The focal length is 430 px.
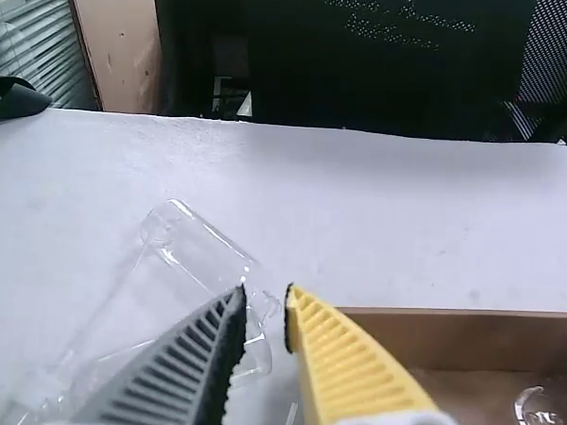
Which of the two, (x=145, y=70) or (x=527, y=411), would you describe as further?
(x=145, y=70)

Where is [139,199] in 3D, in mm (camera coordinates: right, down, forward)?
(-118, -10, 349)

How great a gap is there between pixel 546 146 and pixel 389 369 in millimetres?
461

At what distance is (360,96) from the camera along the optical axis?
0.538 m

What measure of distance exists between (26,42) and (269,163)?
681 mm

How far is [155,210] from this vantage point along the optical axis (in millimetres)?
341

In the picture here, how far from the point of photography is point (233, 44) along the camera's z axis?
146.3 centimetres

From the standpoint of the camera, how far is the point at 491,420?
22.7cm

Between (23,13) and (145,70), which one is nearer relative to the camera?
(23,13)

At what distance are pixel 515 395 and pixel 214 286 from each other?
18.9 centimetres

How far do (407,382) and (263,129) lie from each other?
0.379 m

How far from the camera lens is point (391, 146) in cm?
44.1

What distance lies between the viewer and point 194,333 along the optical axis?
0.346 feet

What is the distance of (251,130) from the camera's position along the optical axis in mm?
445

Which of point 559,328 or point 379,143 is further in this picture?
point 379,143

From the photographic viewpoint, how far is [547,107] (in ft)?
1.758

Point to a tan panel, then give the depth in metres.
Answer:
(114, 45), 0.908 metres

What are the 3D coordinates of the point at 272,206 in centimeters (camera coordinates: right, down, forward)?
(-0.9, -0.5, 35.4)
